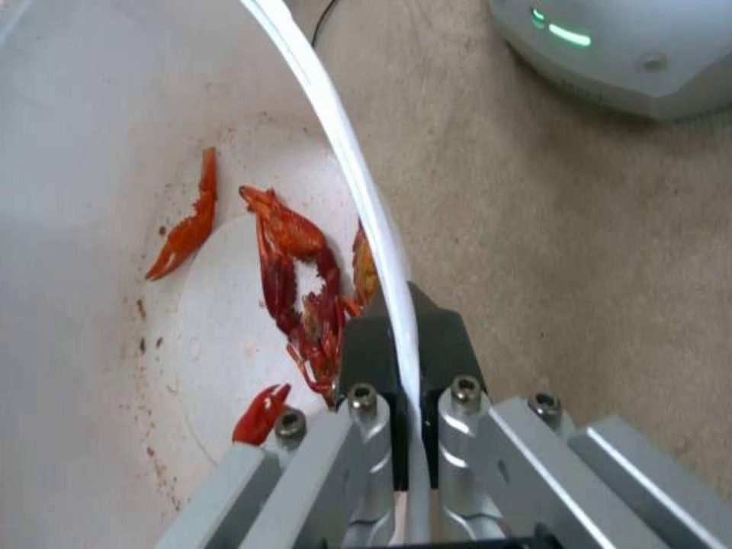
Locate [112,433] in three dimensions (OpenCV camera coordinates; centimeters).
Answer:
(-16.4, 7.7, 24.1)

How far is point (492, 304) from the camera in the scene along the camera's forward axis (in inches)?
27.91

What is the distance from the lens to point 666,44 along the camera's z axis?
1.439 feet

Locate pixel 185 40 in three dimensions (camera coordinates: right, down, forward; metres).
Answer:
(-0.091, -0.089, 0.187)

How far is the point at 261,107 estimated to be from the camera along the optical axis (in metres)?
0.210

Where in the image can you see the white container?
(366, 199)

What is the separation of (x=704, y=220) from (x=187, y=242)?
0.702 metres

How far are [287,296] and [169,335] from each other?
0.096 m

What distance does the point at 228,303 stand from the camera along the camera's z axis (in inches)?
9.64

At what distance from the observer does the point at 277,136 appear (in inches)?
8.55

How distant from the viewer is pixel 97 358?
0.810 ft

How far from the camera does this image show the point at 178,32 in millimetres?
183

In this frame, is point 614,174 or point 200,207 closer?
point 200,207

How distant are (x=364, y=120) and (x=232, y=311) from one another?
0.694 meters

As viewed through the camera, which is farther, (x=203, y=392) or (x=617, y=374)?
(x=617, y=374)

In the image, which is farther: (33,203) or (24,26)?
(33,203)

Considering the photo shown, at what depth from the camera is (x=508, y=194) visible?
69.8 cm

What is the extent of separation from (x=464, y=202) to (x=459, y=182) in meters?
0.033
